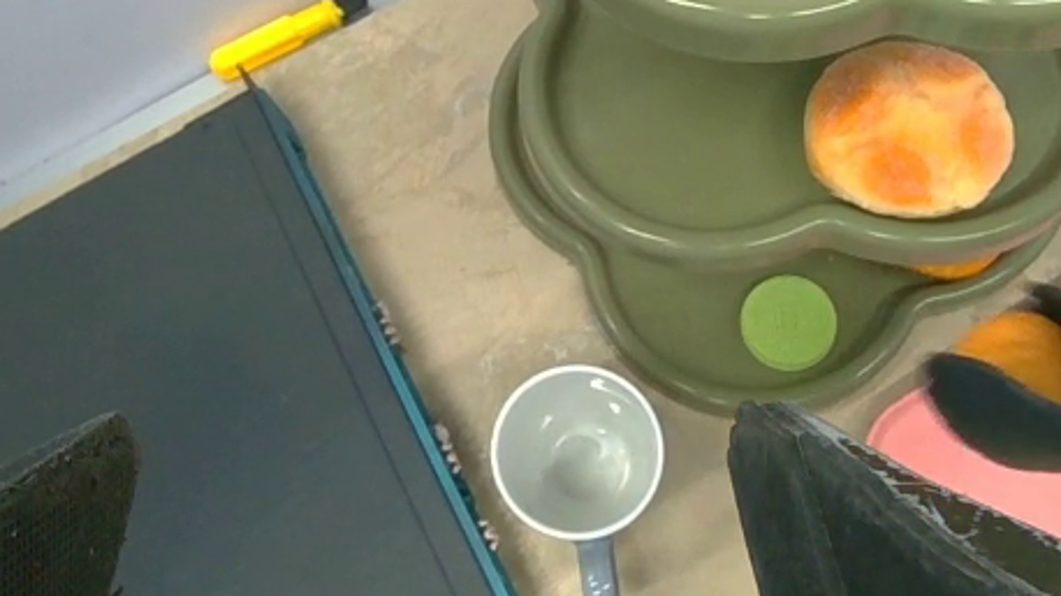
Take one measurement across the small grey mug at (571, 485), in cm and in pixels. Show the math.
Actual span ~ 6.4 cm
Endpoints: (488, 460), (643, 507)
Span in the image = sqrt((643 - 488)**2 + (507 - 460)**2) = 162 px
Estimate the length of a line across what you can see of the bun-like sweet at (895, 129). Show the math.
Actual span ~ 6.6 cm
Endpoints: (805, 129), (1011, 129)
Span in the image = 1011 - 805 = 206 px
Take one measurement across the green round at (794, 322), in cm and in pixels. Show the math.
Actual span ~ 4.5 cm
Endpoints: (740, 322), (837, 322)
Span in the image = 837 - 740 = 97 px
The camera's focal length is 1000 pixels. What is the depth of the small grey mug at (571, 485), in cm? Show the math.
Depth = focal length * actual span / span in the image = 1000 * 6.4 / 162 = 39.5 cm
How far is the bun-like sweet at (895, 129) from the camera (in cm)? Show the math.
Depth = focal length * actual span / span in the image = 1000 * 6.6 / 206 = 32.0 cm
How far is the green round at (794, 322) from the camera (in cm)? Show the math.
Depth = focal length * actual span / span in the image = 1000 * 4.5 / 97 = 46.4 cm
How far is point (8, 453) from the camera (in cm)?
48.1
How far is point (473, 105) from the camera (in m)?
0.545
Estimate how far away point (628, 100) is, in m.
0.382
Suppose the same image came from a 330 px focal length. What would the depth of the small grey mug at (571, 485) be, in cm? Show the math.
Depth = focal length * actual span / span in the image = 330 * 6.4 / 162 = 13.0 cm
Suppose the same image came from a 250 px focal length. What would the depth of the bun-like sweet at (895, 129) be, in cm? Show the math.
Depth = focal length * actual span / span in the image = 250 * 6.6 / 206 = 8.0 cm
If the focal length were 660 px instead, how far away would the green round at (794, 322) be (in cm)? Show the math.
Depth = focal length * actual span / span in the image = 660 * 4.5 / 97 = 30.6 cm
